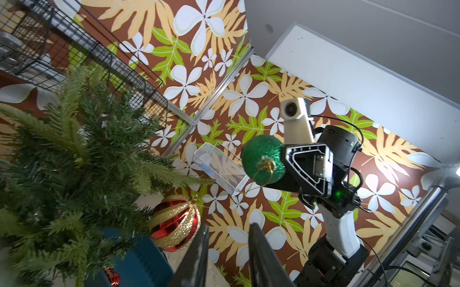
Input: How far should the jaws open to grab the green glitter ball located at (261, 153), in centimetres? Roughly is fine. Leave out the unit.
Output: 4
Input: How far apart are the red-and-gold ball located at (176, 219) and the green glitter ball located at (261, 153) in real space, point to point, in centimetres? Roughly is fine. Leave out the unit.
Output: 15
